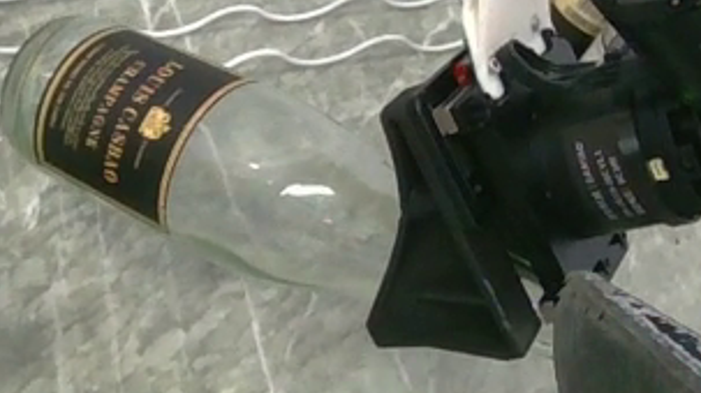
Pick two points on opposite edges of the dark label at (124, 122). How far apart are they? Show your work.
Actual span ≈ 7.0 cm
Edges: (89, 187), (166, 46)
Span in the image = √((166 − 89)² + (187 − 46)²) = 161 px
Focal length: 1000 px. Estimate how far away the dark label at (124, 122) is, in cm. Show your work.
Distance from the camera = focal length × actual span / span in the image = 1000 × 7.0 / 161 = 43.5 cm
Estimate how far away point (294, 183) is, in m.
0.418
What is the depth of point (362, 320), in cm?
56.2
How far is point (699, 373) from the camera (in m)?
0.102
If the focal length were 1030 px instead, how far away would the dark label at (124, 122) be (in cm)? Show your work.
Distance from the camera = focal length × actual span / span in the image = 1030 × 7.0 / 161 = 44.8 cm
